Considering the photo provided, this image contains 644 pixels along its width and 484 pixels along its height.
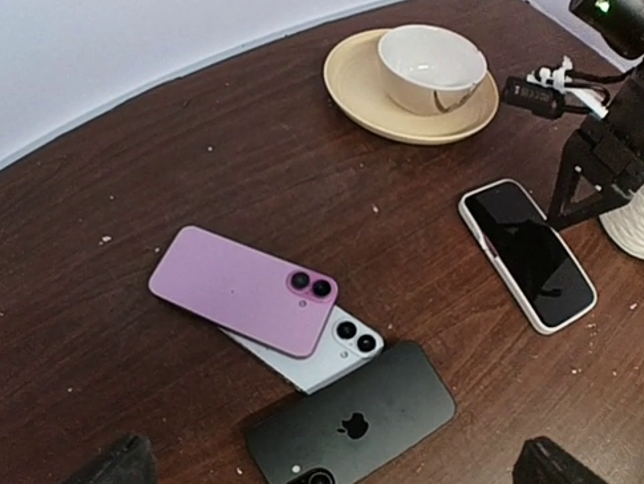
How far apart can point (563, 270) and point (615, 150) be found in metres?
0.13

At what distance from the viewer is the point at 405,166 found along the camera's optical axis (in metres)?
0.43

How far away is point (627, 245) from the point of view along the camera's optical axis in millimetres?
379

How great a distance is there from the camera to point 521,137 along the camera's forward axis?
46.5 centimetres

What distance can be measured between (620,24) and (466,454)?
1.062 feet

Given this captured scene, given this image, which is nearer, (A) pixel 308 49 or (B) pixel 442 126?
(B) pixel 442 126

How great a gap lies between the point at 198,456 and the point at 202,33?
47.2 cm

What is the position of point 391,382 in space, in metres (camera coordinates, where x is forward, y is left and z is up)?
(0.312, -0.050, -0.102)

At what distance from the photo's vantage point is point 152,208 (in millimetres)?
403

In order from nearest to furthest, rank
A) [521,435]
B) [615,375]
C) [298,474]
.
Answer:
[298,474] < [521,435] < [615,375]

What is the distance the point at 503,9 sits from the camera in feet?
2.06

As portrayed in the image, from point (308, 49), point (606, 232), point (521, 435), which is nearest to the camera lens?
point (521, 435)

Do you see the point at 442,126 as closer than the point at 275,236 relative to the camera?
No

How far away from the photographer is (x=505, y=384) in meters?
0.32

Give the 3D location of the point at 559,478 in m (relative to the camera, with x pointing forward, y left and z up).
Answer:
(0.072, -0.047, -0.047)

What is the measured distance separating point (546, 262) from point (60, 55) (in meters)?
0.55

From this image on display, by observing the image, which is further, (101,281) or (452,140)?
(452,140)

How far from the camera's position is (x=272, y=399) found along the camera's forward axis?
0.32 metres

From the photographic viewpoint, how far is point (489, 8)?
2.045 feet

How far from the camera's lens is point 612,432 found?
298 millimetres

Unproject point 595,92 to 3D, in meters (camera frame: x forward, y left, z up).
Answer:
(0.306, -0.224, 0.123)

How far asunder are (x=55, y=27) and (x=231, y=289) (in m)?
0.34

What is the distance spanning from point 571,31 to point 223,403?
2.512 ft
